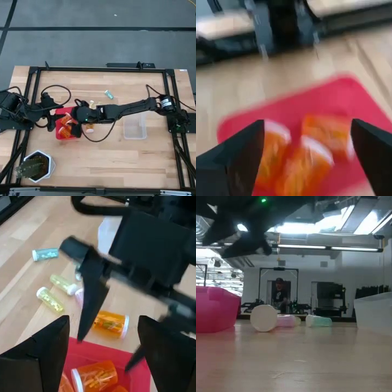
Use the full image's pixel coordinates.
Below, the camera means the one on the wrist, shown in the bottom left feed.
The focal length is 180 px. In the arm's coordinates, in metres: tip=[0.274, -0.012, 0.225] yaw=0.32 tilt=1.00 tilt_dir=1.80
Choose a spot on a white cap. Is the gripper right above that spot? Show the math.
White cap: at (125, 326)
Going straight down, the gripper lands at: (76, 385)
Offset right in the image ≈ 0.086 m
Offset up in the image ≈ 0.099 m
Image right, in the arm's axes = (cos(yaw), sin(yaw)) = (cos(0.32), sin(0.32)) = (0.949, 0.315)
Image up, in the arm's axes = (-sin(yaw), cos(yaw)) = (-0.315, 0.949)
Move = offset right · image right + offset up · image up = 0.086 · (0.949, 0.315) + 0.099 · (-0.315, 0.949) = (0.050, 0.121) m
New position = tip + move = (0.274, -0.012) + (0.050, 0.121) = (0.324, 0.109) m
Distance to move = √(0.050² + 0.121²) = 0.131 m
Lined up (within 0.02 m)? 0.131 ≥ 0.02, so no
